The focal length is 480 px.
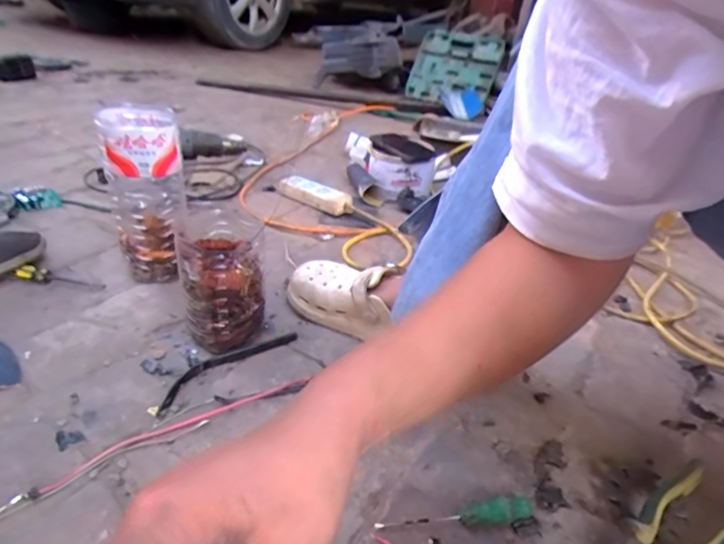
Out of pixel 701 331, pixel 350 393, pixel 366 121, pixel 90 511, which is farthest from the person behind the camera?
pixel 366 121

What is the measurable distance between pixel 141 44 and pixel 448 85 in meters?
1.543

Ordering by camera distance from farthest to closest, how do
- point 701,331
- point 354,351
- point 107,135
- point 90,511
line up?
point 701,331 → point 107,135 → point 90,511 → point 354,351

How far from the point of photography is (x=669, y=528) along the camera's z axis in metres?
0.452

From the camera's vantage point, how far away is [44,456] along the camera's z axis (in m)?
0.470

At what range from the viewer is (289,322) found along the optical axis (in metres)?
0.672

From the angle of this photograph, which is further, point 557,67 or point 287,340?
point 287,340

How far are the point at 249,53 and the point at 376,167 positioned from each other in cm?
165.5

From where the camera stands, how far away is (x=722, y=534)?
43.9cm

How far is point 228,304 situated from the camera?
0.569 meters

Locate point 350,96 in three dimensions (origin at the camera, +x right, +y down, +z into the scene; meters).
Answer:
(-0.045, -0.655, 1.782)

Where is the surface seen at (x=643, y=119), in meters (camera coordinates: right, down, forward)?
(0.140, -0.076, 0.237)

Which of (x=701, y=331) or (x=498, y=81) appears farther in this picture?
(x=498, y=81)

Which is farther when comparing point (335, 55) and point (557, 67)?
point (335, 55)

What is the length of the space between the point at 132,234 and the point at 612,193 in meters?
0.628

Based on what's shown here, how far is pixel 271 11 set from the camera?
2360 millimetres

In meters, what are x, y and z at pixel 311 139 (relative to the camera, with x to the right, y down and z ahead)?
(-0.141, -0.366, 1.327)

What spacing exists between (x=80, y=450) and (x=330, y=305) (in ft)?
1.044

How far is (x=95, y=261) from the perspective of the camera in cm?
77.0

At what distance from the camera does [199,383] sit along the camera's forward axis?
564 mm

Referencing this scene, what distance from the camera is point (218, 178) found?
103.7 centimetres

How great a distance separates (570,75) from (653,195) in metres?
0.085

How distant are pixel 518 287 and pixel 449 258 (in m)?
0.119
